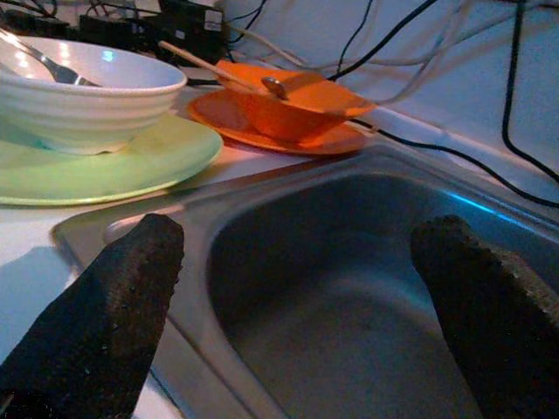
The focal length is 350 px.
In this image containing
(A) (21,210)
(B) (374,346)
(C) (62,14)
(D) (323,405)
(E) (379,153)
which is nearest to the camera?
(A) (21,210)

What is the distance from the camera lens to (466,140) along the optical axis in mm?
475

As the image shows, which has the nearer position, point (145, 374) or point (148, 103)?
point (145, 374)

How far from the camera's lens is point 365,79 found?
1.803ft

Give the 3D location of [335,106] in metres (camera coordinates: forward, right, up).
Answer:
(0.464, 0.074, 0.131)

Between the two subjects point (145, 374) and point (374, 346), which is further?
point (374, 346)

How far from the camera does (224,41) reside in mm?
706

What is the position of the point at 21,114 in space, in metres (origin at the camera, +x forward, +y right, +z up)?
(0.228, -0.171, 0.060)

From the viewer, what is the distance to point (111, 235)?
0.208 metres

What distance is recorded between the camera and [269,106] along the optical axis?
36.1 centimetres

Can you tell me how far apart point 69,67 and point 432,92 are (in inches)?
17.55

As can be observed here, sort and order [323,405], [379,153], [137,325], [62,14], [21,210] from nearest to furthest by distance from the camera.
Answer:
[137,325]
[21,210]
[323,405]
[379,153]
[62,14]

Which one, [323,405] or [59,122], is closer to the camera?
[59,122]

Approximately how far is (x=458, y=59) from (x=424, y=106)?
73 millimetres

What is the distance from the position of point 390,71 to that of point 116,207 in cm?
44.7

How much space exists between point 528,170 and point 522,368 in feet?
1.476

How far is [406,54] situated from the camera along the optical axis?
0.497 m

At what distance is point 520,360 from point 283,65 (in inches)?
25.51

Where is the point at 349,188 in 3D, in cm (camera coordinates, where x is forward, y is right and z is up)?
(39.7, 7.9, 1.8)

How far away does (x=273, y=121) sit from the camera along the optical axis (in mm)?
384

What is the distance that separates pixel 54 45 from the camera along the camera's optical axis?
308 mm

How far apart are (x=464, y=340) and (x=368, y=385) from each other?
32.3 cm

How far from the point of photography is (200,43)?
26.32 inches
